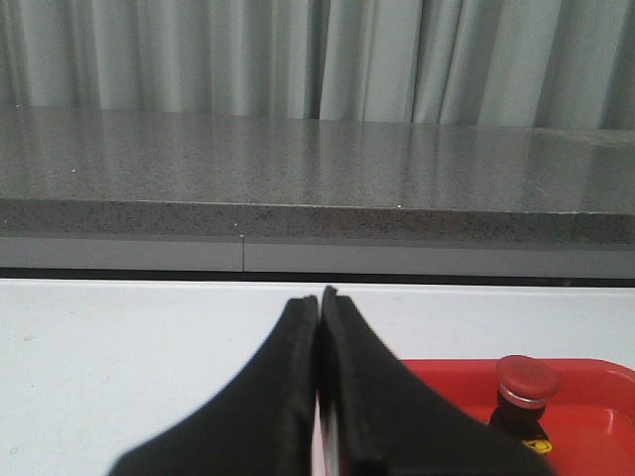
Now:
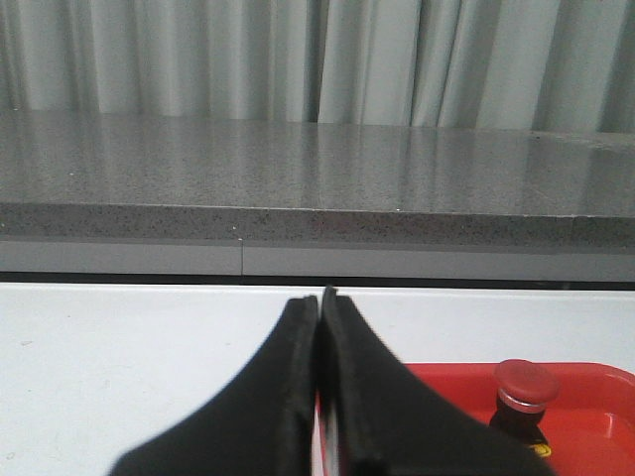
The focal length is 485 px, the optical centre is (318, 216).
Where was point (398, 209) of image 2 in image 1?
[399, 206]
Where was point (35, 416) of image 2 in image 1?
[37, 411]
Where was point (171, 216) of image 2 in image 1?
[172, 213]
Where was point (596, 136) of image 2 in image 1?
[598, 133]
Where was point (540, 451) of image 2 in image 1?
[540, 447]
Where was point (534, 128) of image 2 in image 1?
[535, 125]
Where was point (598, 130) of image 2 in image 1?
[600, 127]
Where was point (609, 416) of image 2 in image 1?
[610, 412]
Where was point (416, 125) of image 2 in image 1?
[417, 122]
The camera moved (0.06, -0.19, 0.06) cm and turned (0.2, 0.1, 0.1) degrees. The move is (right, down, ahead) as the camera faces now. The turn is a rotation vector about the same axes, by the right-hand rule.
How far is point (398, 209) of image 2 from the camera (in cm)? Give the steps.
Same point in image 1: (399, 206)
Lens distortion: small
Without the rotation = (399, 206) rotated by (-0.2, -0.1, -0.1) degrees = (398, 208)
Disparity in y = 208 − 209 = -1 px, too small to triangulate
Depth by eye ≈ 56.2 cm
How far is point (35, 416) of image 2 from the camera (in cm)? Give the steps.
Same point in image 1: (37, 411)
Lens distortion: small
Without the rotation = (37, 411) rotated by (-0.2, -0.1, -0.1) degrees = (36, 414)
Disparity in y = 414 − 416 = -2 px, too small to triangulate
Depth by eye ≈ 37.7 cm
